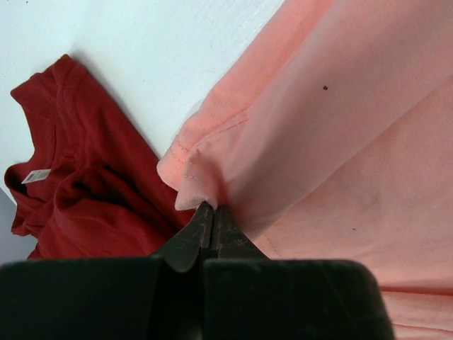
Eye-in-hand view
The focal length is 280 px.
### If the two vertical halves of the frame changed places, would the part of the pink cloth at pixel [321, 137] be found to the left of the centre line?
yes

### After a quarter turn to the right, which edge would the dark red cloth t-shirt at pixel [102, 203] be closer to, the top or bottom?
top

